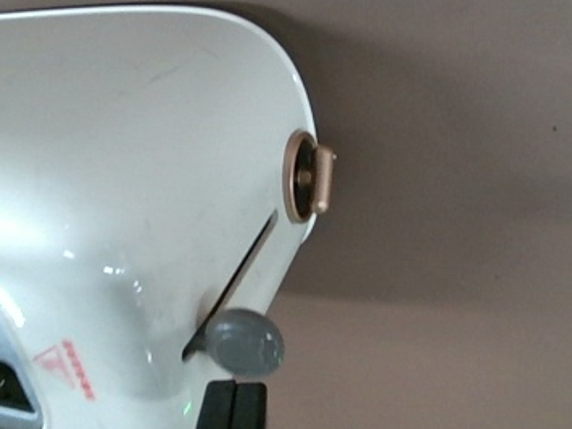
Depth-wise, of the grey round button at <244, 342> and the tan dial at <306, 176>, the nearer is the grey round button.
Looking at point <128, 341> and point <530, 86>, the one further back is point <530, 86>.
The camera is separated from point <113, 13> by 10.8 in.
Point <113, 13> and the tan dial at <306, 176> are 4.5 in apart.
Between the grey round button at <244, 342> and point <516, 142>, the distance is 6.4 in.
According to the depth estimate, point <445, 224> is 12.1 in from the camera.
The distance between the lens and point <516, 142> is 10.7 in.
